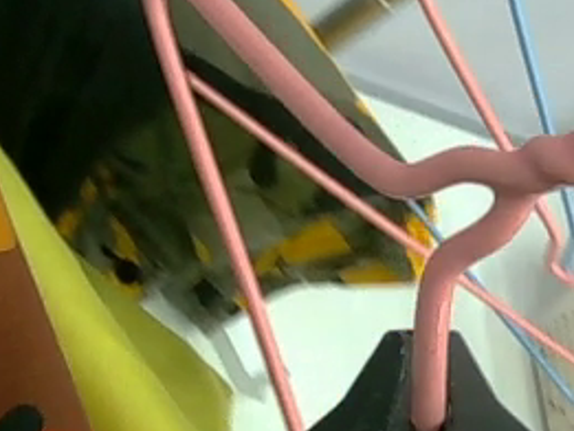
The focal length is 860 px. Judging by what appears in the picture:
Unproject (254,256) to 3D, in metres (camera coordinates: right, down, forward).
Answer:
(-0.018, 0.024, 0.516)

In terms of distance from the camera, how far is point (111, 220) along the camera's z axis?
1.828 ft

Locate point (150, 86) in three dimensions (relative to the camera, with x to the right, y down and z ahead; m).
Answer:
(-0.052, -0.050, 0.351)

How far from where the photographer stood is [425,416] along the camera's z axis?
10.4 centimetres

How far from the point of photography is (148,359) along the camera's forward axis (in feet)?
1.157

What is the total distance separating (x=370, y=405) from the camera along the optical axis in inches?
4.20

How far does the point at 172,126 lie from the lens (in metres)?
0.432

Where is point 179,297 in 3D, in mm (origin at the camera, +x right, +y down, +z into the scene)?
(-71, 56, 598)

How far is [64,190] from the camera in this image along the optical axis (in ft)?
1.316

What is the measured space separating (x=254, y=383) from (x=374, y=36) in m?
0.358

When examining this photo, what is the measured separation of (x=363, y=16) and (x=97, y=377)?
0.905ft

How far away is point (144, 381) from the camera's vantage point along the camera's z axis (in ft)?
0.898

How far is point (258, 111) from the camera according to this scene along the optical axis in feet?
1.290

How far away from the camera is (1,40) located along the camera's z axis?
0.345 m
